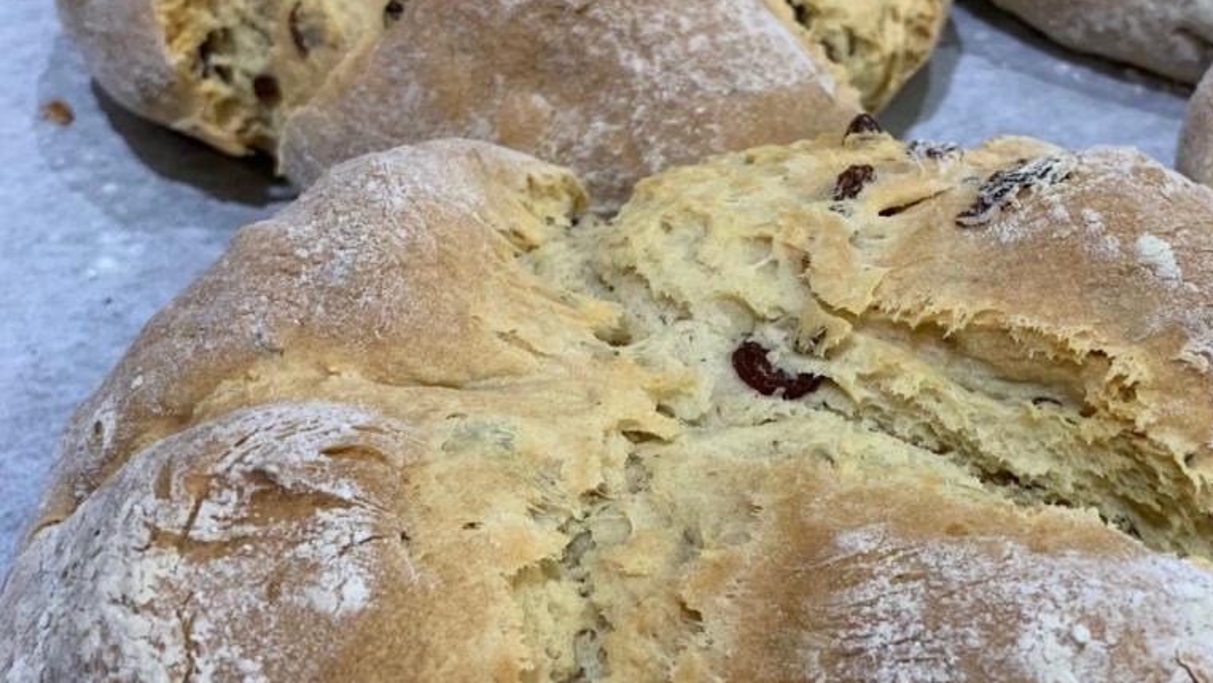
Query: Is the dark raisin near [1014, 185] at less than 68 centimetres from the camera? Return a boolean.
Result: True
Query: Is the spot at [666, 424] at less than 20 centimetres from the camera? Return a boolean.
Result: False
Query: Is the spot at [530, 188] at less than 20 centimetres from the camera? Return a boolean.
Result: False
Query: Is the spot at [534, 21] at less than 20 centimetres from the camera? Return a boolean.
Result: False
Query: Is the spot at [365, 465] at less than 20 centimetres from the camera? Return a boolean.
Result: False
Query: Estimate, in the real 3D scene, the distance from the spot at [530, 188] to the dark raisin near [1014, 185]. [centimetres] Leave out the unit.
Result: 6.7
